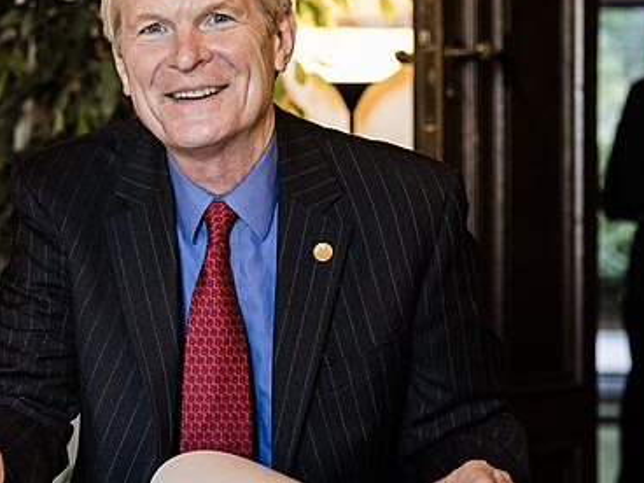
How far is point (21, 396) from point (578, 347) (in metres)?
2.23

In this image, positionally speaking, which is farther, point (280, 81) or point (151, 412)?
point (280, 81)

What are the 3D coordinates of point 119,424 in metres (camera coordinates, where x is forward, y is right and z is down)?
(1.99, -0.22, 0.20)

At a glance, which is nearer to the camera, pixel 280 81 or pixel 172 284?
pixel 172 284

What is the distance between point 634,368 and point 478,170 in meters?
1.34

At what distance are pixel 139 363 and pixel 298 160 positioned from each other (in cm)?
32

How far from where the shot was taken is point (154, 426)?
197 cm

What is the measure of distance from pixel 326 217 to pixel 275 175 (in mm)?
95

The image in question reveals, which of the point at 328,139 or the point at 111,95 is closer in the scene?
the point at 328,139

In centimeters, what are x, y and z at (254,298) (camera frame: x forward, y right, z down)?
(204, -8, 6)

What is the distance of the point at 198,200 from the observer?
82.4 inches

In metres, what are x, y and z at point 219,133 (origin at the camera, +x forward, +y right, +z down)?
(2.03, -0.12, -0.12)

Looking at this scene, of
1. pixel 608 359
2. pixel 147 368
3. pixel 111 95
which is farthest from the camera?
pixel 608 359

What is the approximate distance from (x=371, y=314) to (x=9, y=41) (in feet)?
6.42

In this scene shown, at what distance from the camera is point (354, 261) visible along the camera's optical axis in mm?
2047

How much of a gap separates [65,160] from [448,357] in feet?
1.73

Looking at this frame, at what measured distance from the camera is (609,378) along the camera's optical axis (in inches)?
419

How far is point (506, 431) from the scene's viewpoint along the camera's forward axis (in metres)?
1.97

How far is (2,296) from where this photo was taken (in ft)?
6.91

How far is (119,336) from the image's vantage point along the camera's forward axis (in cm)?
202

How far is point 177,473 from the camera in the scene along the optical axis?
5.22 feet

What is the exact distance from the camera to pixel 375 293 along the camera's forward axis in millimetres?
2042

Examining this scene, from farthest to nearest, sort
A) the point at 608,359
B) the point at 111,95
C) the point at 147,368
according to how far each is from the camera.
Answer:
the point at 608,359
the point at 111,95
the point at 147,368
